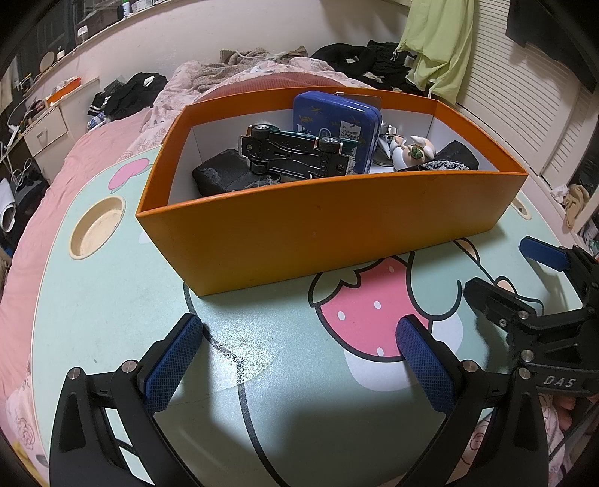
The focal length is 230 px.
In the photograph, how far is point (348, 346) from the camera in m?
0.109

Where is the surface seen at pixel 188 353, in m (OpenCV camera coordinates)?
(-0.051, 0.047, 0.092)

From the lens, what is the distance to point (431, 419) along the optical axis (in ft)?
0.268

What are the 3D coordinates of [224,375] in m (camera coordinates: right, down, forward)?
(-0.036, 0.061, 0.100)

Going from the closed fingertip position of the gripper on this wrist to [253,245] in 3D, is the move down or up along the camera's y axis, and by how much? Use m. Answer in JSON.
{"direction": "up", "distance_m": 0.038}

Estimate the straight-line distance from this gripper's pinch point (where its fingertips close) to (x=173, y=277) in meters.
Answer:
0.081

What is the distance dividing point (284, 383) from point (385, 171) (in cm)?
18.6

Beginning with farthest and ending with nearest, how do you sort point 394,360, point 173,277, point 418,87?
point 418,87 > point 173,277 > point 394,360

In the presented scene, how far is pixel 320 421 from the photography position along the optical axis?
87 mm

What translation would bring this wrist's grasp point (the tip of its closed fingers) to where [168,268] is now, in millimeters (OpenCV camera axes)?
(-85, -25, 5)

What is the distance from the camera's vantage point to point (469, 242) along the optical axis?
5.80 inches

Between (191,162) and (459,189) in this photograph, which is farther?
(191,162)

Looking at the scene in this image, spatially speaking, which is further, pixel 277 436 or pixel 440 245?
pixel 440 245

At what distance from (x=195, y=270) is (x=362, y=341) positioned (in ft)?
0.297

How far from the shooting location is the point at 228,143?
0.173 m

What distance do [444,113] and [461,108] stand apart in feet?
3.151

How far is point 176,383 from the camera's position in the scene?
0.076 metres

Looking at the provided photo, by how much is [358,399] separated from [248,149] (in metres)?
0.152

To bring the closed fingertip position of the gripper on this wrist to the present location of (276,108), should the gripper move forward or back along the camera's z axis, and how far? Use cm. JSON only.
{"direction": "forward", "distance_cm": 3.2}

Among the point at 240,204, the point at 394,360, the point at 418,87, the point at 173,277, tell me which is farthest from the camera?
the point at 418,87

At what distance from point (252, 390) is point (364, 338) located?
0.062 meters

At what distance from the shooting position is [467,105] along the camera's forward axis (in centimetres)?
65.8

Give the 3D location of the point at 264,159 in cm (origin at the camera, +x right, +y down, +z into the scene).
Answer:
(-1.9, -5.6, 13.0)

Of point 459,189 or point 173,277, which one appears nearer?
point 459,189

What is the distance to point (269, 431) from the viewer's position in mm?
84

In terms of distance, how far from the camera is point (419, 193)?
0.093m

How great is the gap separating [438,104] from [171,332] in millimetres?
283
